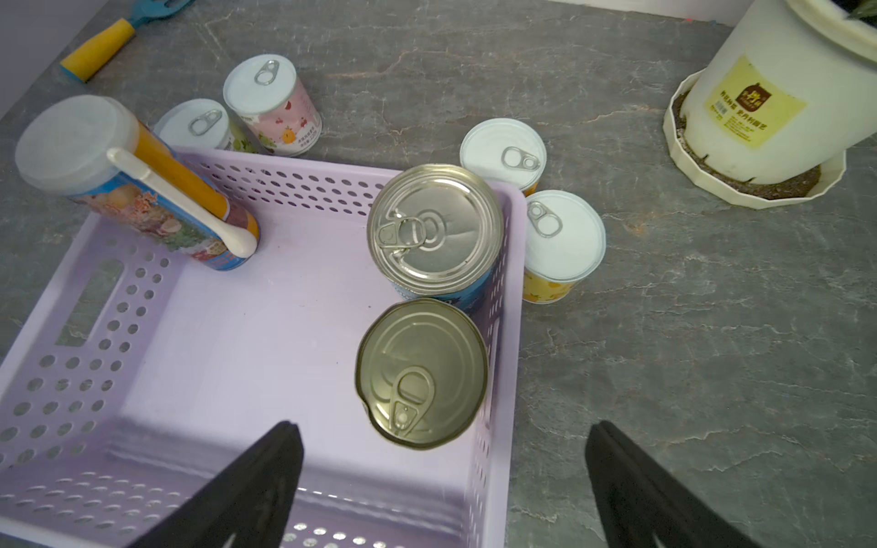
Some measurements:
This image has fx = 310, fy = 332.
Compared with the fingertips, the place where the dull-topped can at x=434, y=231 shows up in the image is higher.
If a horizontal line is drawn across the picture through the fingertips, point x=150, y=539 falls below it.
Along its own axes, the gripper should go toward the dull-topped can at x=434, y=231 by 5 mm to the left and 21 mm up.
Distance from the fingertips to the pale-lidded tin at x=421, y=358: 76 mm.
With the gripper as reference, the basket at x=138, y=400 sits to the left.
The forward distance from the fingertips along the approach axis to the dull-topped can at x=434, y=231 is 118 mm.
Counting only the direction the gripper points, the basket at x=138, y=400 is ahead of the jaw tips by 130 mm.
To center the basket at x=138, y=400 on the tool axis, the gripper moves 269 mm to the left and 133 mm down.
